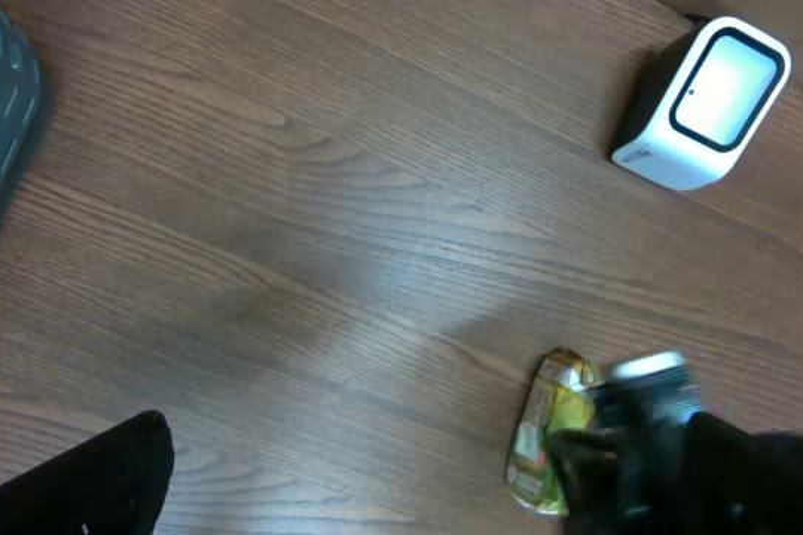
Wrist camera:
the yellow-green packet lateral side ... right
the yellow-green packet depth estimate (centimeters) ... 42.3
